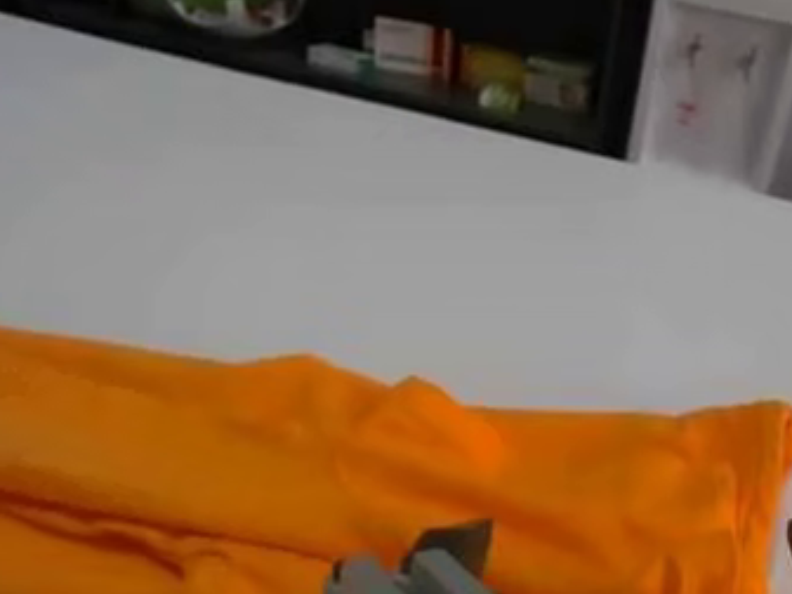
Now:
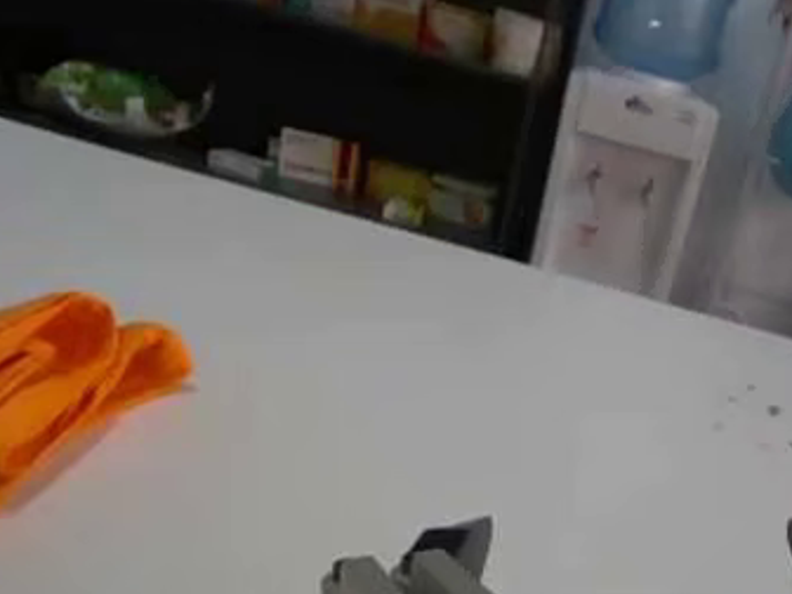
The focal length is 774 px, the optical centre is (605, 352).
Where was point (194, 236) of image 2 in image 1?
[307, 155]
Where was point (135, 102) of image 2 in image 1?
[235, 2]
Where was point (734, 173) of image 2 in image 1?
out of view
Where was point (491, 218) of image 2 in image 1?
[587, 99]
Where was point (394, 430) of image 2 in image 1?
[508, 348]
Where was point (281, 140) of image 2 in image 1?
[375, 30]
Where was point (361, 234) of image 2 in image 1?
[463, 141]
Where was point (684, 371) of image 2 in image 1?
[791, 272]
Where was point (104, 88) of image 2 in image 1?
out of view
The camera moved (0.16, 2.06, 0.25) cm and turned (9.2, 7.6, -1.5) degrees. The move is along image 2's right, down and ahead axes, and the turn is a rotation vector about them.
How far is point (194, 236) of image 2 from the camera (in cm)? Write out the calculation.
Same point in image 1: (307, 155)
Lens distortion: small
With the camera's turn undone = (307, 155) rotated by (-9.2, -7.6, 1.5) degrees = (197, 266)
Parallax in y = 266 − 236 = 30 px
Pixels from centre = 266 − 352 = -86 px
Depth = (focal length × move down − pixels from centre × move ahead) ÷ parallax = (774 × 2.06 − (-86) × 0.25) ÷ 30 = (1594.44 − (-21.5)) ÷ 30 = 1615.94 ÷ 30 = 53.9 cm
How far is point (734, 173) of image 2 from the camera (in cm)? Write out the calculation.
Same point in image 1: out of view, so can't triangulate
Depth by eye ≈ 185.4 cm
